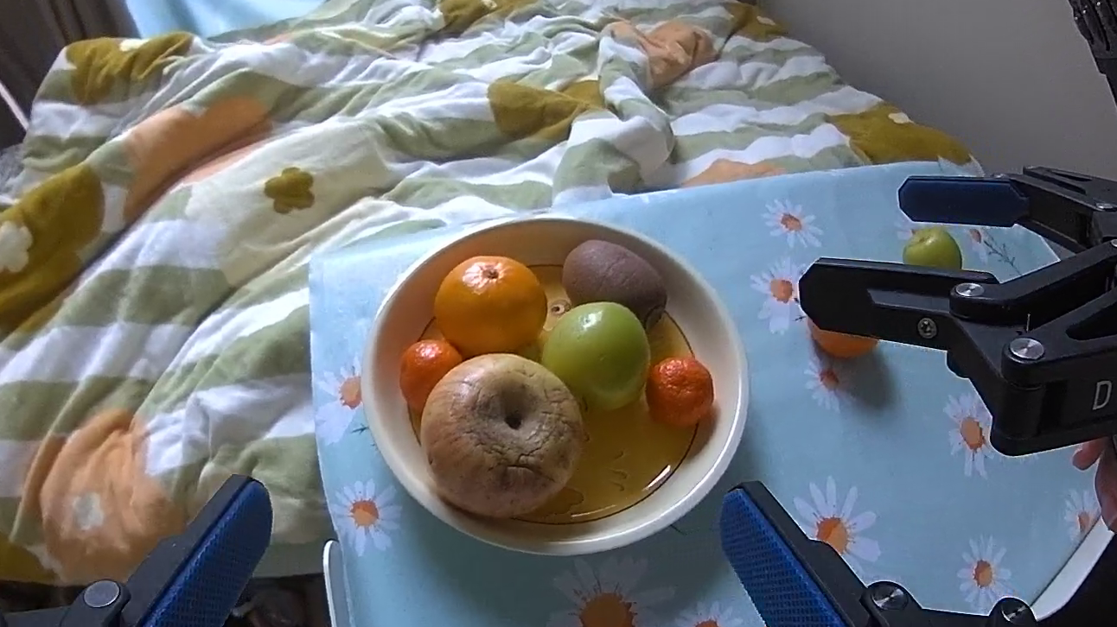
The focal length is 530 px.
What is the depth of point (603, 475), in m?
0.258
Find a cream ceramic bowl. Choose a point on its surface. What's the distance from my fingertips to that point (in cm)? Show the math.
Where the fingertips would meet: at (496, 467), depth ≈ 13.1 cm
Cream ceramic bowl: at (527, 238), depth ≈ 32.7 cm
Ahead = object depth − fingertip depth = 32.7 − 13.1 = 19.6 cm
Right of the fingertips ≈ 1.9 cm
Down from the fingertips ≈ -9.0 cm
Straight-line distance = √(ahead² + right² + down²) = √(19.6² + 1.9² + (-9.0)²) = 21.7 cm
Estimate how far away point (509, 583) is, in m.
0.235
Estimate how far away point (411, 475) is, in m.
0.232
